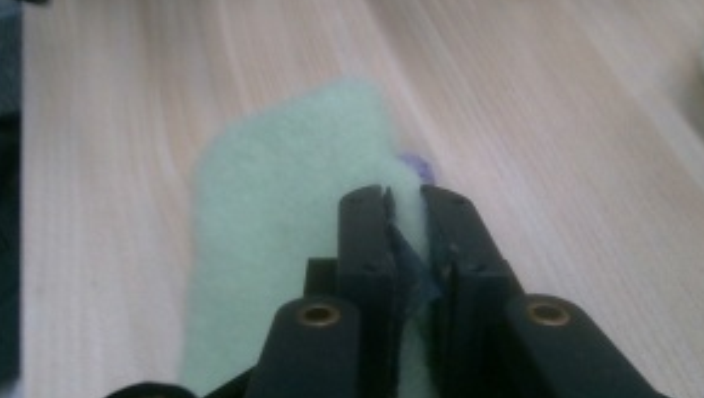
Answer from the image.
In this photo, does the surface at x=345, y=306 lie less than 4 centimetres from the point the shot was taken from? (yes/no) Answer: no
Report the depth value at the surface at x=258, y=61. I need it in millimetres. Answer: approx. 183 millimetres
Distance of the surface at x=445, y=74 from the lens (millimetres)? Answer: approx. 172 millimetres
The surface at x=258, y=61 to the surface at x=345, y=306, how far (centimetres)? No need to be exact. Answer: approx. 13 centimetres
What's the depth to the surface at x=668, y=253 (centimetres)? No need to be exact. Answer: approx. 14 centimetres
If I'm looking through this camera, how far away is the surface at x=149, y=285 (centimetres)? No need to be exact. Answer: approx. 15 centimetres
